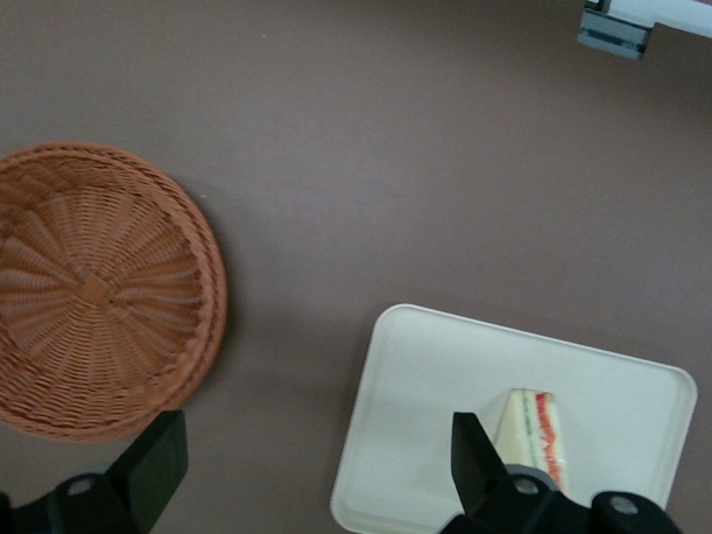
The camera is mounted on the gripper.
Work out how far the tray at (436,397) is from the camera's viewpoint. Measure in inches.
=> about 19.9 inches
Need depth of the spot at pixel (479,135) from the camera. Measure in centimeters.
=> about 49.3 centimeters
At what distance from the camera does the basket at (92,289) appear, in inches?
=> about 18.7 inches
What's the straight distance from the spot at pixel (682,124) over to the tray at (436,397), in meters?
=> about 0.407 meters
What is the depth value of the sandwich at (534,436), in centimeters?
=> about 48.3 centimeters
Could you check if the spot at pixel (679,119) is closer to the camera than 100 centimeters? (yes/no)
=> yes
